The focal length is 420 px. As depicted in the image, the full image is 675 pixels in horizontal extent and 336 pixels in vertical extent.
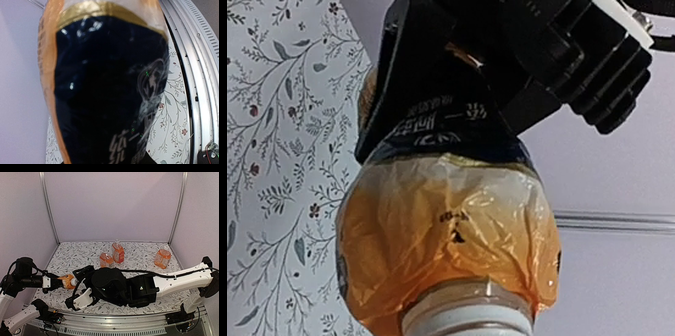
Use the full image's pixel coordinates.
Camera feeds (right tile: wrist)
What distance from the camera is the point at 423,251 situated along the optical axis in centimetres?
8.8

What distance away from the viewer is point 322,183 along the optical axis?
1.554ft

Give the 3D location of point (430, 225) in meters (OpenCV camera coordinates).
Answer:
(-0.005, 0.012, 0.090)

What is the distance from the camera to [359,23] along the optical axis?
58.0 cm

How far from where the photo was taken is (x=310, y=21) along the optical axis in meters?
0.444

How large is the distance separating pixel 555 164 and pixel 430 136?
0.675m

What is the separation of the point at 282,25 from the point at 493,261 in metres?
0.404

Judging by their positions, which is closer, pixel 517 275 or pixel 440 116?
pixel 517 275

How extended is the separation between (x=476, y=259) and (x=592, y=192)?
2.511ft

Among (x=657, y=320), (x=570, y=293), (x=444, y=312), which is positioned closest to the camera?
(x=444, y=312)

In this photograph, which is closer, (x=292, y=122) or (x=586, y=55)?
(x=586, y=55)

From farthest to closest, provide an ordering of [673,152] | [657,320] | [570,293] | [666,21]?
[570,293], [657,320], [673,152], [666,21]

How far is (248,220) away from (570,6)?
0.361 meters

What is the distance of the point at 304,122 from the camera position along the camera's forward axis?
442 mm

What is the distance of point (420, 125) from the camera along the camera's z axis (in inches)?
4.96

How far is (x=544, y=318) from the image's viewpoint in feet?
2.527

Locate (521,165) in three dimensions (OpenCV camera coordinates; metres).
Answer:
(0.019, -0.001, 0.109)

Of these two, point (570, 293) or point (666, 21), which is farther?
point (570, 293)

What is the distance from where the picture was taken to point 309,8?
17.33 inches

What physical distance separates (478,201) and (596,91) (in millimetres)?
38

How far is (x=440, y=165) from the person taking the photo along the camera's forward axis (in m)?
0.100

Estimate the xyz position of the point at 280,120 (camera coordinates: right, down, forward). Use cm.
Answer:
(-17.7, -5.2, 40.9)

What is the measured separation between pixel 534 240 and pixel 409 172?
0.035 m
